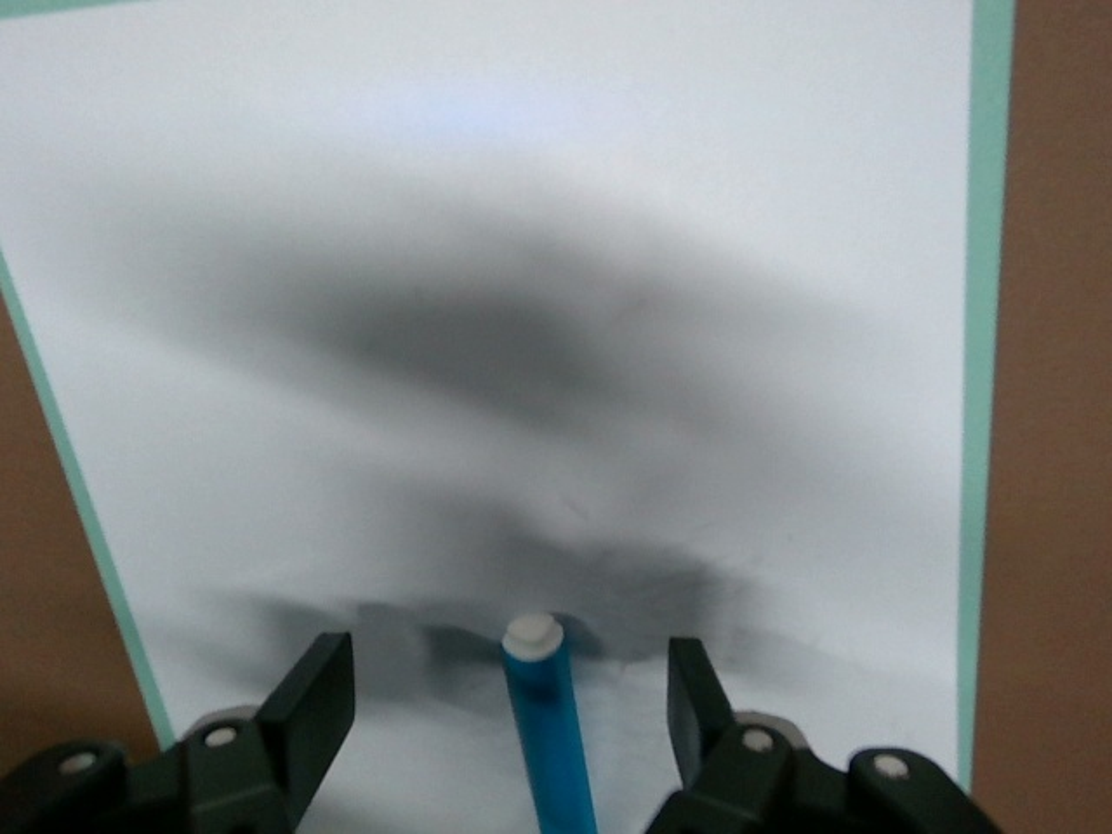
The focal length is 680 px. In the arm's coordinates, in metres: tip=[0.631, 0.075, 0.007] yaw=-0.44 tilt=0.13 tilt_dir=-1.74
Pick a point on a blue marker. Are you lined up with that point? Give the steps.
Blue marker: pixel (548, 730)
Where the gripper would land: (516, 664)
Error right in the image ≈ 0.008 m
Error up in the image ≈ -0.019 m
Image right, in the arm's axes = (cos(yaw), sin(yaw)) = (cos(-0.44), sin(-0.44)) = (0.905, -0.426)
Image up, in the arm's axes = (-sin(yaw), cos(yaw)) = (0.426, 0.905)
Move = error right · image right + error up · image up = 0.008 · (0.905, -0.426) + (-0.019) · (0.426, 0.905) = (-0.001, -0.021) m
Target = tip + move = (0.631, 0.075) + (-0.001, -0.021) = (0.630, 0.054) m
Distance to move = √((-0.001)² + (-0.021)²) = 0.021 m
Lined up (within 0.02 m)? 0.021 ≥ 0.02, so no
